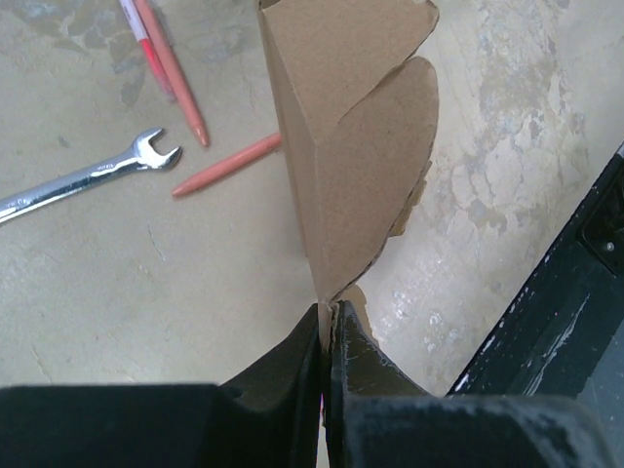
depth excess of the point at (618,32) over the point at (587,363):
10.0 centimetres
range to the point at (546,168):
43.5 centimetres
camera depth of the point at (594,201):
44.0 centimetres
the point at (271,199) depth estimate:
36.1 centimetres
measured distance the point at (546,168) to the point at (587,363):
21.0 centimetres
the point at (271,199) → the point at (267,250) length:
4.3 centimetres
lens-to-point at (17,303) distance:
30.9 centimetres
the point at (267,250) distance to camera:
35.3 centimetres
